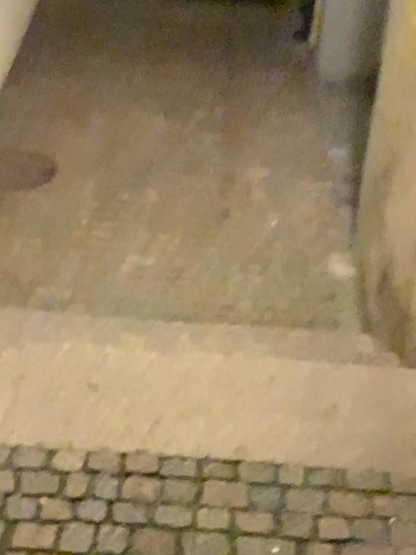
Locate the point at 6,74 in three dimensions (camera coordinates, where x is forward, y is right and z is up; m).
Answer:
(4.74, -0.88, 0.88)

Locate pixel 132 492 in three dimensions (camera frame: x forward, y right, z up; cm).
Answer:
(187, -13, -38)

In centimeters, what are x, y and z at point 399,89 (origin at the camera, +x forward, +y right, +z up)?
(292, 52, 51)

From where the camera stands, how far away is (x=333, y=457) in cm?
197

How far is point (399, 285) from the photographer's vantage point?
277 centimetres

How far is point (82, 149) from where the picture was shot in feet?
13.9

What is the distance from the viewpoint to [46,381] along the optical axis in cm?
216

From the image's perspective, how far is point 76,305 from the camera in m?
3.24

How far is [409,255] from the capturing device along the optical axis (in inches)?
106

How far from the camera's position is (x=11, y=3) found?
4.77m

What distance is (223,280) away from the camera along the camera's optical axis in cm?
346

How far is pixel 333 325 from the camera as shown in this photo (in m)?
3.23
